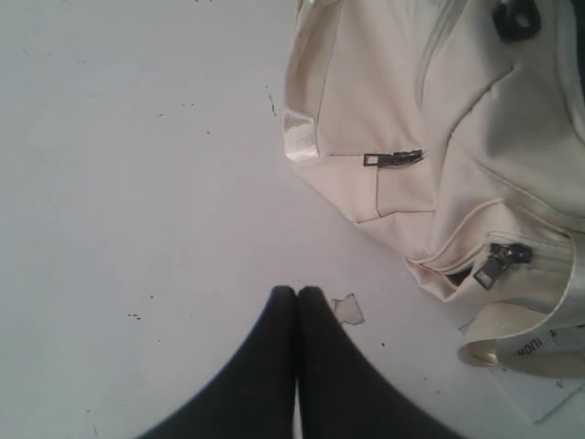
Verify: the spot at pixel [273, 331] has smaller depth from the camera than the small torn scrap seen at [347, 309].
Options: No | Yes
Yes
